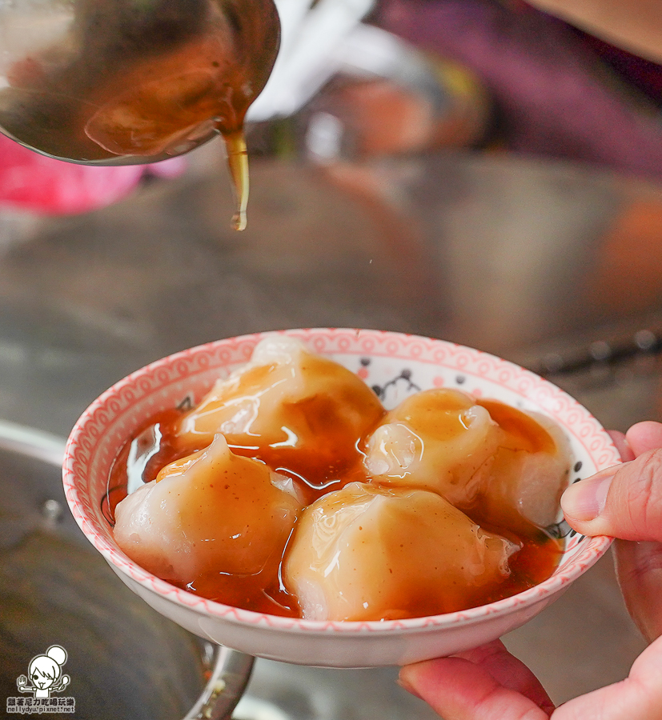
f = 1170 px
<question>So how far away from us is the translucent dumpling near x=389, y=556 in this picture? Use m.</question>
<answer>0.258</answer>
